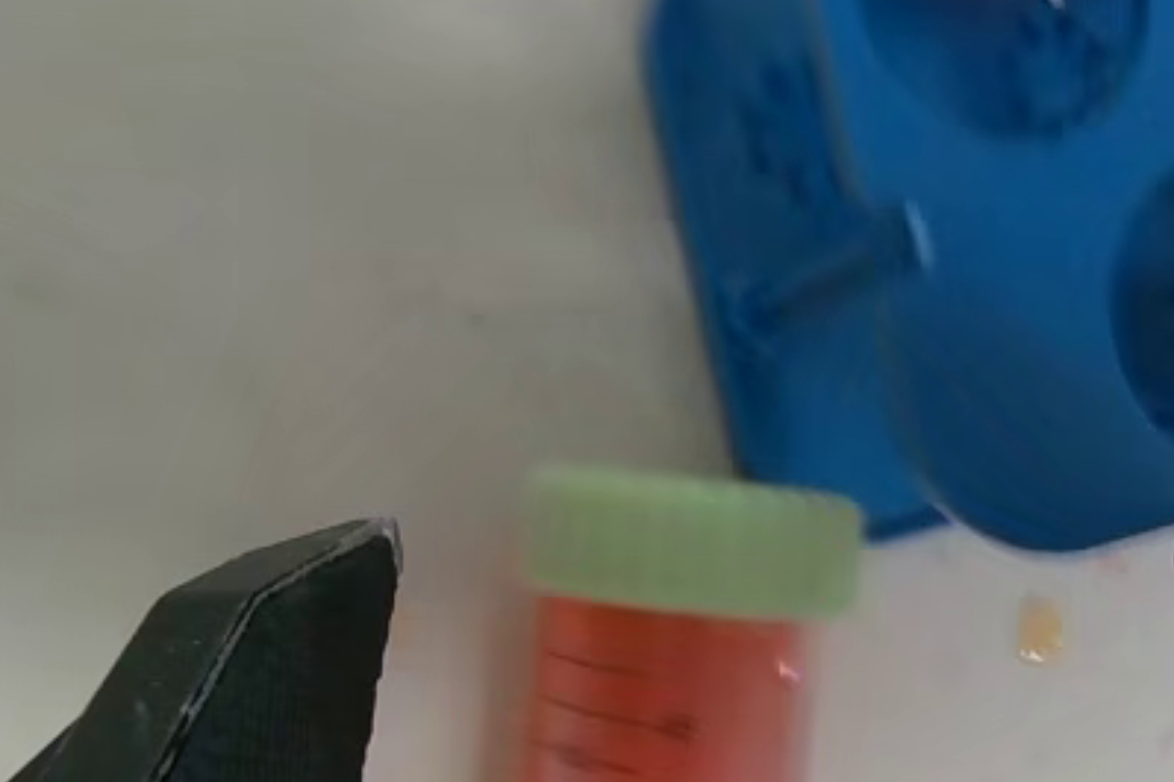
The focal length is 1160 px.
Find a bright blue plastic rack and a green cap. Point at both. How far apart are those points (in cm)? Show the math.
Bright blue plastic rack: at (1140, 116), depth: about 10.6 cm
Green cap: at (616, 536), depth: about 11.6 cm
Offset in the image plane: about 6.3 cm
Depth offset = 11.6 - 10.6 = 1.0 cm
Total distance = sqrt(offset in the image plane^2 + depth offset^2) = sqrt(6.3^2 + 1.0^2) = 6.4 cm
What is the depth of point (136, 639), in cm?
7.2
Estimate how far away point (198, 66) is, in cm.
12.4
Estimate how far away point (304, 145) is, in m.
0.127
